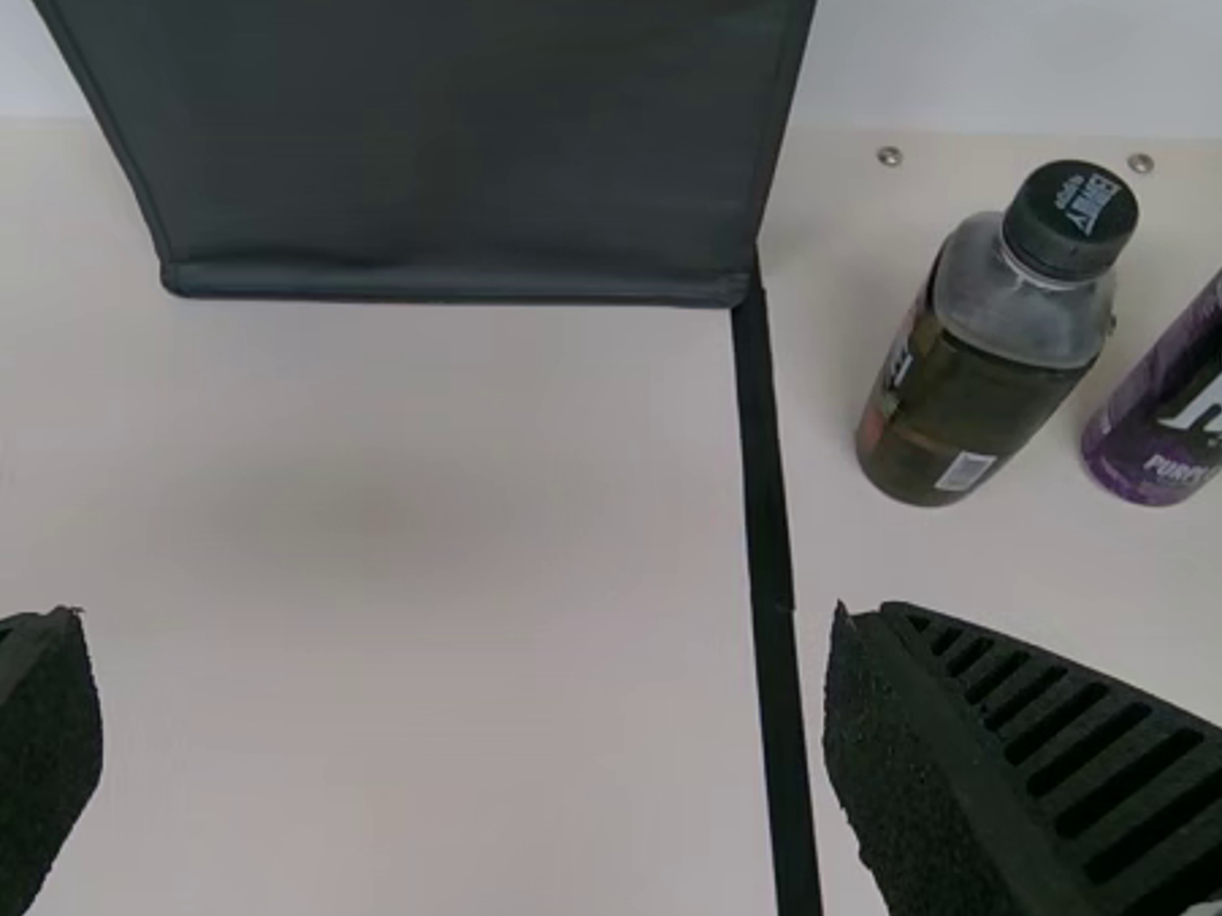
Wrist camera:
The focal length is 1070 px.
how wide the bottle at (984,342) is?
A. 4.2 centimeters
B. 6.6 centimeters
B.
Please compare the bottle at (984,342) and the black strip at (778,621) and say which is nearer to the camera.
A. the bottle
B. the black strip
A.
